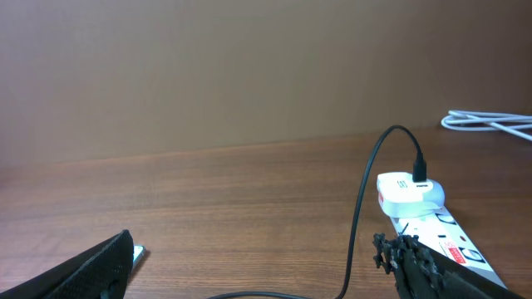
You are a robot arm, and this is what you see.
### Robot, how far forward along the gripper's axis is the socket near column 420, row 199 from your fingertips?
7.3 in

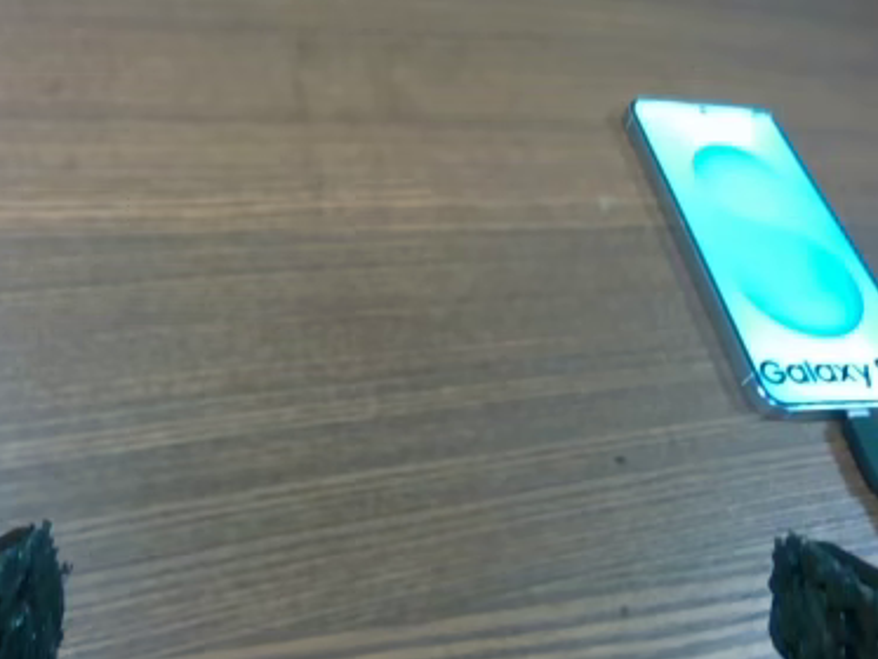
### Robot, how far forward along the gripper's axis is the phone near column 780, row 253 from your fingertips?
7.1 in

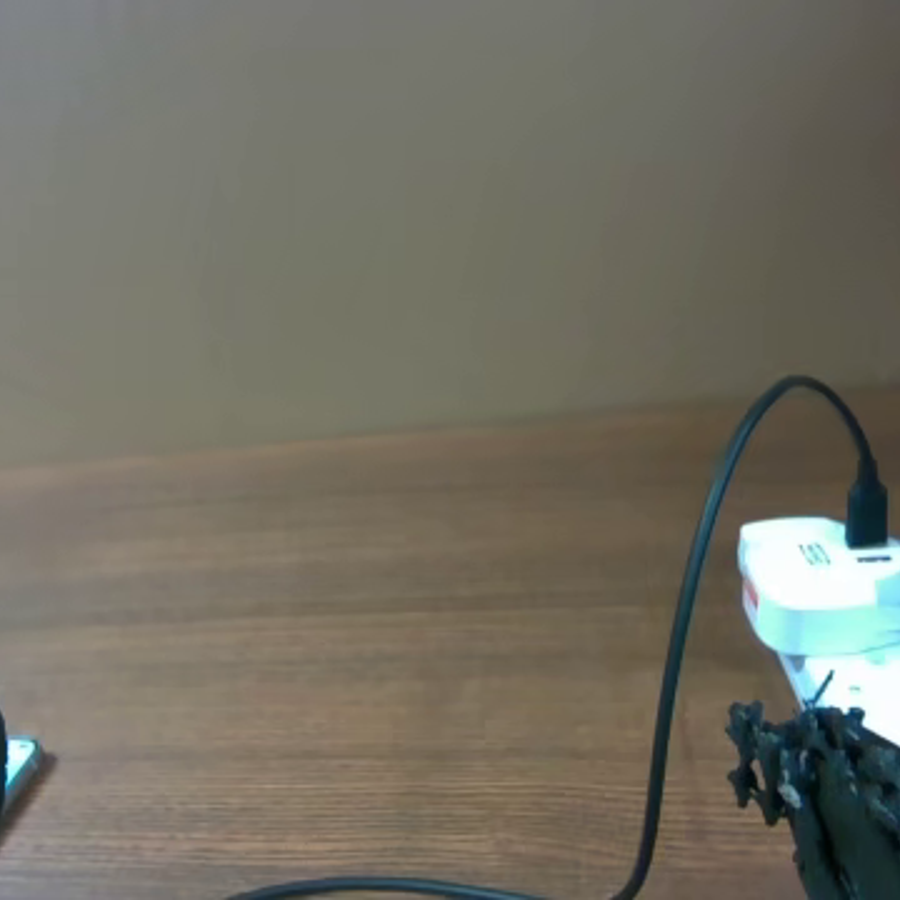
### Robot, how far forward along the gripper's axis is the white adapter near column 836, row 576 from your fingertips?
7.6 in

